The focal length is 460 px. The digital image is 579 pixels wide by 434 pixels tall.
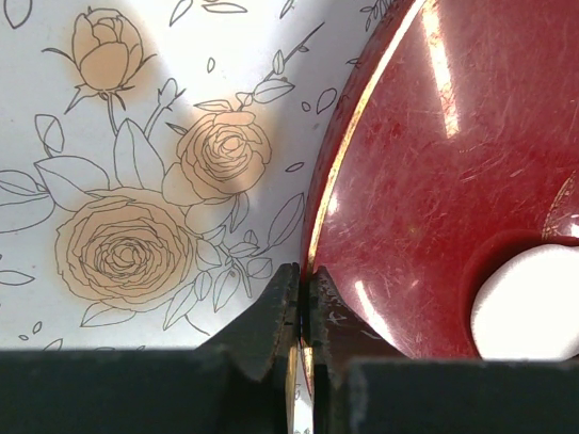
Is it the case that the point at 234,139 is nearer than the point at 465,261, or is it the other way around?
the point at 234,139

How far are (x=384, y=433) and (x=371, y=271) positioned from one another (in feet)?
0.430

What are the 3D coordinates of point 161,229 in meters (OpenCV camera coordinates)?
(-0.038, 0.004, 0.138)

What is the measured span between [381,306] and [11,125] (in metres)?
0.128

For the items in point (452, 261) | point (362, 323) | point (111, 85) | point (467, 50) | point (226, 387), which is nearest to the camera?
point (226, 387)

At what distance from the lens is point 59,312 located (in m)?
0.139

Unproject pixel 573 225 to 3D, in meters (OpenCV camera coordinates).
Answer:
(0.120, 0.004, 0.188)

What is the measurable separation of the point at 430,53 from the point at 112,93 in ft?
0.293

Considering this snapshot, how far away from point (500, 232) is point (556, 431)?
0.160 m

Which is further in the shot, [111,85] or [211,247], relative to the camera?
[211,247]

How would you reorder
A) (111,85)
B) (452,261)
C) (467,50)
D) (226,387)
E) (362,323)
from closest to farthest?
(226,387)
(362,323)
(111,85)
(467,50)
(452,261)

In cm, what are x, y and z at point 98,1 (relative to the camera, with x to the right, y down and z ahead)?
(-4.4, -5.0, 10.8)

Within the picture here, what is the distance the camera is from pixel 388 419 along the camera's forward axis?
31 mm

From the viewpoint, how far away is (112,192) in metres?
0.129

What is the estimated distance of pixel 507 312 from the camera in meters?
0.191

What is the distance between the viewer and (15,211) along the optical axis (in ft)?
0.403

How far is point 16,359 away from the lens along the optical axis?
0.114ft

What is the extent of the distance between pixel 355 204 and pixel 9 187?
9.7 centimetres

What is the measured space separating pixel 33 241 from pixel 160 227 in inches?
1.32

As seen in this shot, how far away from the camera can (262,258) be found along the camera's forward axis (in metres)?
0.154

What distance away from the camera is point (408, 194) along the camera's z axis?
0.152 meters

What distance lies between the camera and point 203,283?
15.1 centimetres

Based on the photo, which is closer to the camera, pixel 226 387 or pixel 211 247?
pixel 226 387
